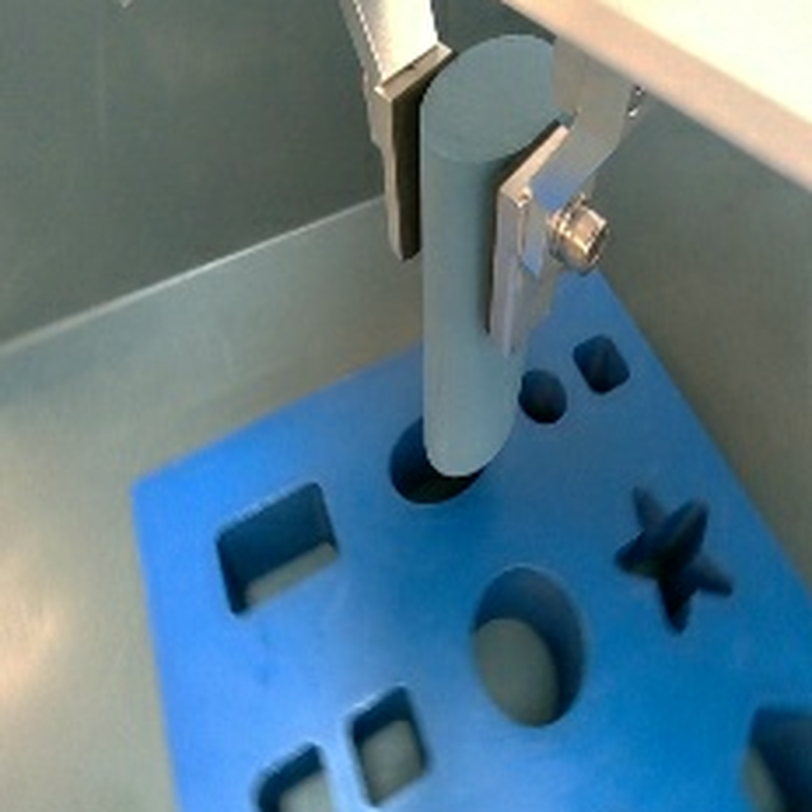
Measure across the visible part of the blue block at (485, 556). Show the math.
True span ≈ 25.0 cm
Opposite edges: (141, 556), (782, 556)
Span in the image = 782 − 141 = 641 px
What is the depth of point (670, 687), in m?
0.193
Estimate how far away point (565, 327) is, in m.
0.263
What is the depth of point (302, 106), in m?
0.318
